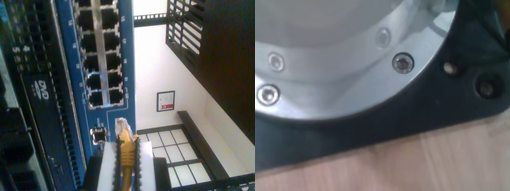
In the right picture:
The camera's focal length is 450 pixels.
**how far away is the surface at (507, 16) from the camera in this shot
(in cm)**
105.8 centimeters

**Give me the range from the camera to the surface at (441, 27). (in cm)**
18.7 centimeters

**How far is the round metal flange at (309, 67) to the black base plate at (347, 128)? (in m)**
0.034 meters

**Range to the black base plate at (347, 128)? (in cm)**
18.7 centimeters

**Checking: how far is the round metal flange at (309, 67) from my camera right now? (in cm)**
16.6 centimeters

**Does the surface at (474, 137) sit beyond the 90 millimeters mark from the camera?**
Yes

